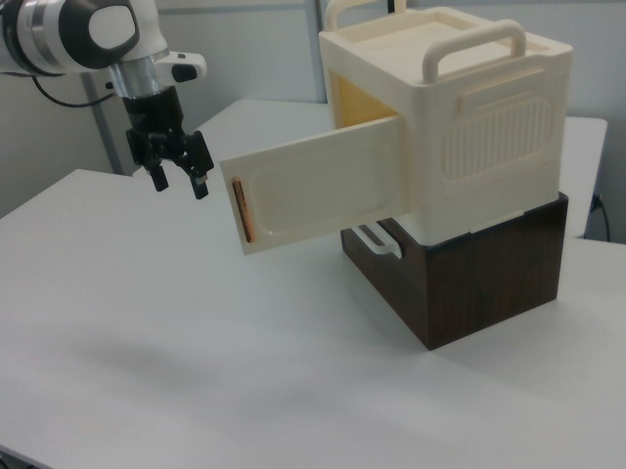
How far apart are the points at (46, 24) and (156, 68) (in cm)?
14.9
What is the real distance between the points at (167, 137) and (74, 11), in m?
0.222
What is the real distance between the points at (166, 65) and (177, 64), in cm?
1.4
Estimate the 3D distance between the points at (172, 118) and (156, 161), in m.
0.115
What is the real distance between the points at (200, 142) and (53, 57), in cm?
22.0
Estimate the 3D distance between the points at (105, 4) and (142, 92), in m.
0.131
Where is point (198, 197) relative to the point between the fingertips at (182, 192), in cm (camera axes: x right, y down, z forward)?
3.2, 1.0, -3.6
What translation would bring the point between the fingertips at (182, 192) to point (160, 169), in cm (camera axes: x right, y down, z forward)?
-3.7, -3.8, 1.4
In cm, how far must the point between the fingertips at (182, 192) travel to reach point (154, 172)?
5.6
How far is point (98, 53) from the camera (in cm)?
70.3
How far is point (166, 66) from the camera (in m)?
0.801
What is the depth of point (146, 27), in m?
0.777
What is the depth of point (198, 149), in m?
0.846
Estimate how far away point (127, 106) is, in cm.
83.1
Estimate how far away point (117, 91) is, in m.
0.816
